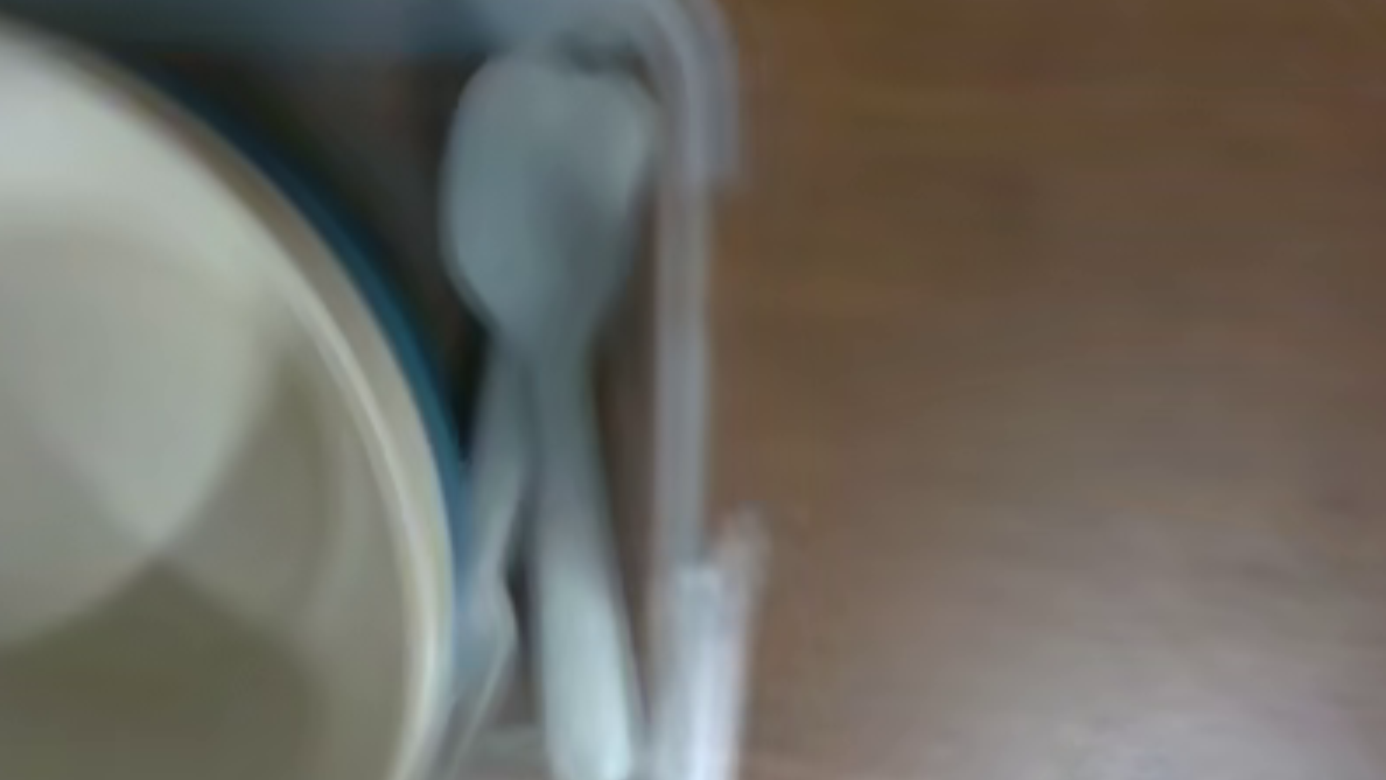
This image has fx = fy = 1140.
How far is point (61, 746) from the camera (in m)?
0.232
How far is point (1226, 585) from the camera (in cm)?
24.6
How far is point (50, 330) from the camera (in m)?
0.225
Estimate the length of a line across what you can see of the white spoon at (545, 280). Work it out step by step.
Actual size ≈ 13.6 cm
Endpoints: (537, 668), (551, 60)
Size in pixels = √((551 − 537)² + (668 − 60)²) = 608 px
